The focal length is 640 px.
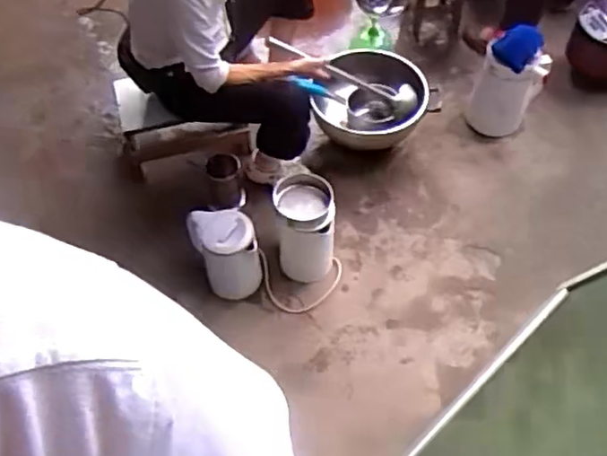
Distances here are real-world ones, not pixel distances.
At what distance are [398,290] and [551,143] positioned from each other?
2.702 feet

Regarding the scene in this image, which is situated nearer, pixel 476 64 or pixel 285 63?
pixel 285 63

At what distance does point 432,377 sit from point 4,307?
5.011ft

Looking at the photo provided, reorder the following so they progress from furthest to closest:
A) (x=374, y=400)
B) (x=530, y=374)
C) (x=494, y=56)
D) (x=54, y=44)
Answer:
1. (x=54, y=44)
2. (x=494, y=56)
3. (x=530, y=374)
4. (x=374, y=400)

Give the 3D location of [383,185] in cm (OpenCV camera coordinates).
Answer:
(25.0, -13.3, 199.8)

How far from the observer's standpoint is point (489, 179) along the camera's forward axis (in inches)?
79.80

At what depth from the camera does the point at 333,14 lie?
8.354 ft

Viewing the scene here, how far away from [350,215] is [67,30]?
1.335 meters

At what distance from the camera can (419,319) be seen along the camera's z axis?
172.0 cm

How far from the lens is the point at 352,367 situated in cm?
166.1

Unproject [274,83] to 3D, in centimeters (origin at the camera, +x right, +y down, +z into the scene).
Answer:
(-7.5, -37.8, 166.7)

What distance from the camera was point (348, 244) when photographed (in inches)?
74.53

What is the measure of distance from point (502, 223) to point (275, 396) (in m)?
1.672

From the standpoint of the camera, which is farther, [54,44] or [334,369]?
[54,44]

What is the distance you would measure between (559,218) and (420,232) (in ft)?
1.342

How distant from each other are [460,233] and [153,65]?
99.2cm

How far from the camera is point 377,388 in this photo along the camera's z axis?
1625 mm

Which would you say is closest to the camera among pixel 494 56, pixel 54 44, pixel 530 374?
pixel 530 374

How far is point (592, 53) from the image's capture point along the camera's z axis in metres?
2.269

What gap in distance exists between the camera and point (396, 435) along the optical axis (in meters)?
1.538

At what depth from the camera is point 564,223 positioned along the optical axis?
6.159ft

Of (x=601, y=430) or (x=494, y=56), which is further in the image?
(x=494, y=56)

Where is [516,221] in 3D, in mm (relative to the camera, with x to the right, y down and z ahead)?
(635, -20, 1901)
